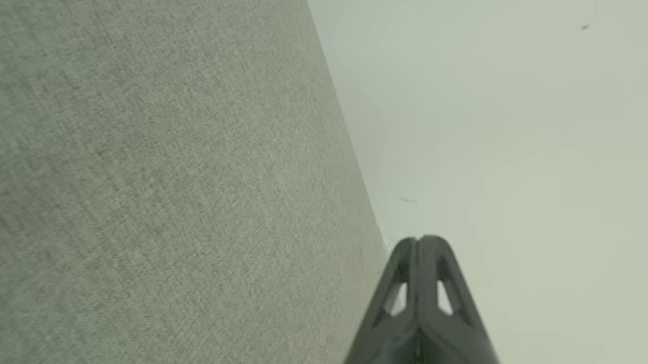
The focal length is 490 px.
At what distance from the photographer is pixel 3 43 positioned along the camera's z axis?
0.550ft

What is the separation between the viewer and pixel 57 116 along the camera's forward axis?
0.592 feet

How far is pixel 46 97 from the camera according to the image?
0.583ft

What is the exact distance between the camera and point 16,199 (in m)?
0.168

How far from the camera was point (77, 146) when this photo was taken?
185 millimetres

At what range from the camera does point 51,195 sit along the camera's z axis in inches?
6.97

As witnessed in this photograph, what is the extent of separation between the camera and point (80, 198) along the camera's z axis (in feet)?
0.604

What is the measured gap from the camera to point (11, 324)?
15.7 cm

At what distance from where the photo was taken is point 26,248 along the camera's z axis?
0.168m
